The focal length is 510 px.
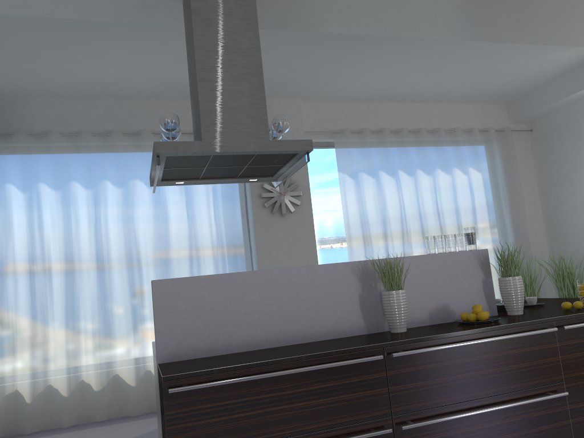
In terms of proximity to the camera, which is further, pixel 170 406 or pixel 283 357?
pixel 283 357

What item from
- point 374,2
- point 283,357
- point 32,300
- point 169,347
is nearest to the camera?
point 283,357

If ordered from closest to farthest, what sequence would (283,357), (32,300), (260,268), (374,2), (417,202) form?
(283,357) < (374,2) < (32,300) < (260,268) < (417,202)

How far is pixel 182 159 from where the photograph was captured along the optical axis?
316cm

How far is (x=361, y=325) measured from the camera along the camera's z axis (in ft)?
10.1

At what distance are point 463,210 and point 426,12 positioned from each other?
3.56 m

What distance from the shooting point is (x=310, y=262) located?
6072 mm

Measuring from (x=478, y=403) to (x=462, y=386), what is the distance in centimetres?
13

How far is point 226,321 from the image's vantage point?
9.31ft

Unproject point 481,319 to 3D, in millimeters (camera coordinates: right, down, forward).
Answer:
(1124, 597, 2999)

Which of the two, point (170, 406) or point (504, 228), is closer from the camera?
point (170, 406)

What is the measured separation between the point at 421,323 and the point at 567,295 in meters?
4.27

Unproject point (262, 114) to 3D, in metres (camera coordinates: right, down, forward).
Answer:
(-0.19, -0.65, 3.16)

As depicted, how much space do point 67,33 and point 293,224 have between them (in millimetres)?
3095

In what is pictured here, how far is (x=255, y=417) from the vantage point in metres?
2.34

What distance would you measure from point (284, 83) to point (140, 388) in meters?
3.73

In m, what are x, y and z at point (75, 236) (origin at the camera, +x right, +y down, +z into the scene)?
(-2.33, 0.19, 5.43)

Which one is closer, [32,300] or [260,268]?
[32,300]

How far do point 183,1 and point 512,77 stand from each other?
4.62 metres

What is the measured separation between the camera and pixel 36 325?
5170mm

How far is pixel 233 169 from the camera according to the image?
11.7 feet

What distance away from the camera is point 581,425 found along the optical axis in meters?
2.86

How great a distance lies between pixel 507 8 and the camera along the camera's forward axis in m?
4.05
